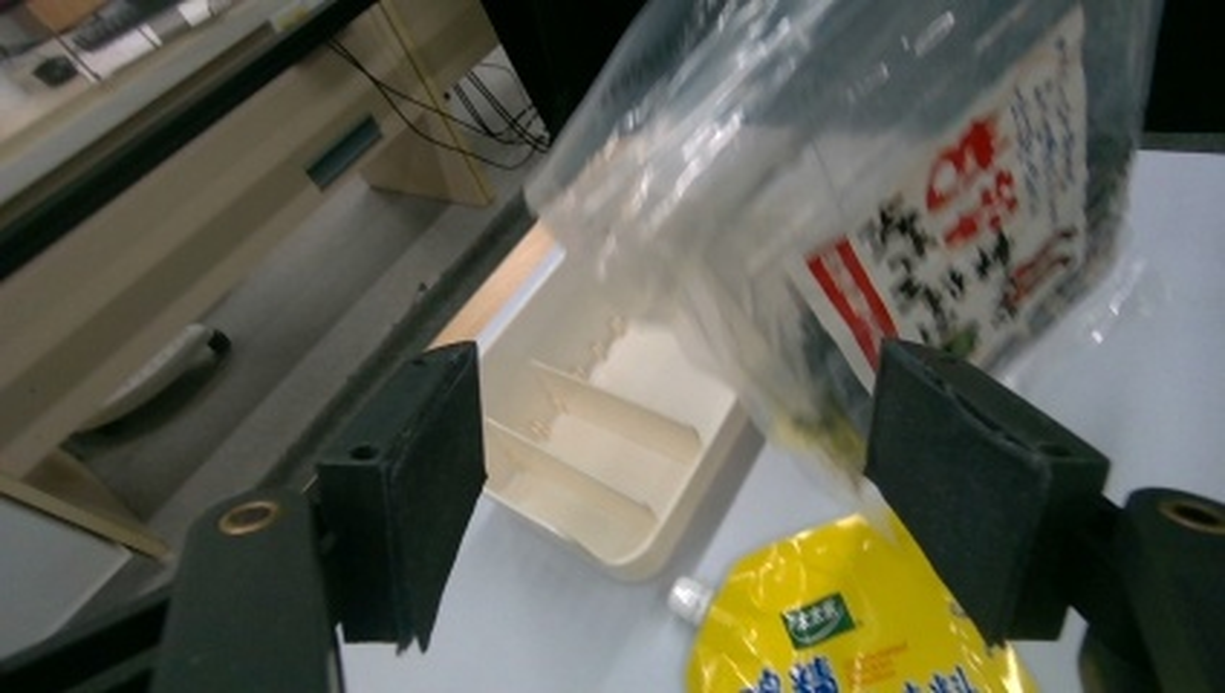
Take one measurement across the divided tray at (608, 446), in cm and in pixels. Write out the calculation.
True span ≈ 15.8 cm
Edge pixels: (487, 340), (697, 504)
Span in pixels = √((697 − 487)² + (504 − 340)²) = 266 px
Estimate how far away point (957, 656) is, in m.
0.28
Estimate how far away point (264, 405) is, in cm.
152.9
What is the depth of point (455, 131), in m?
1.65
